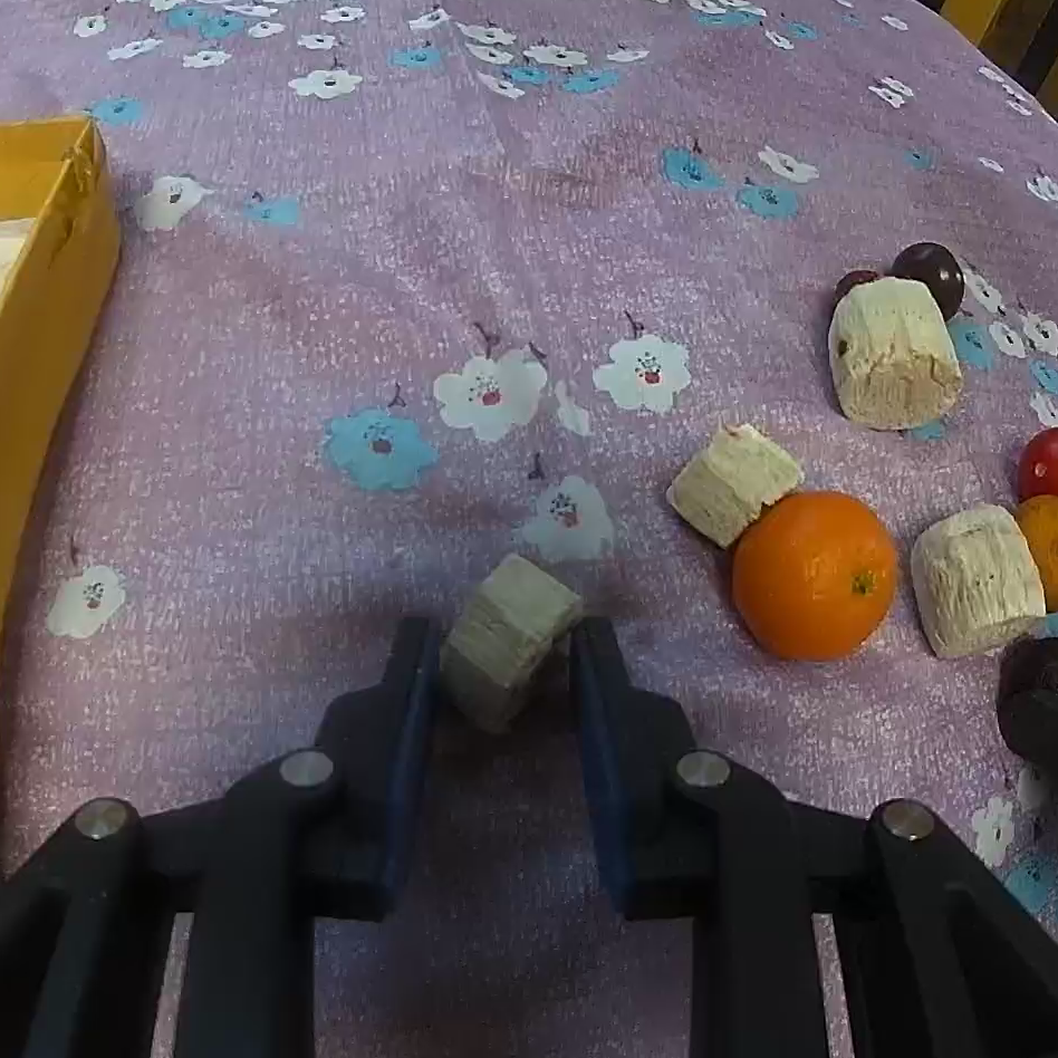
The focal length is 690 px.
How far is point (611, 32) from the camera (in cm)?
28.1
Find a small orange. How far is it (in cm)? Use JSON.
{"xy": [818, 565], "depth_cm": 11.6}
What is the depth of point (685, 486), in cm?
13.8
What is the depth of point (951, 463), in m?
0.168
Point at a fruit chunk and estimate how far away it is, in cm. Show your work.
Location: (743, 469)
Endpoints: (692, 526), (772, 442)
Size in the image = √((772 - 692)² + (526 - 442)²) = 116 px
Actual size ≈ 2.4 cm
Depth = focal length · actual size / size in the image = 690 · 2.4 / 116 = 14.3 cm
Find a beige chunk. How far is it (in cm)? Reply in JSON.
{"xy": [898, 373], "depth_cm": 15.1}
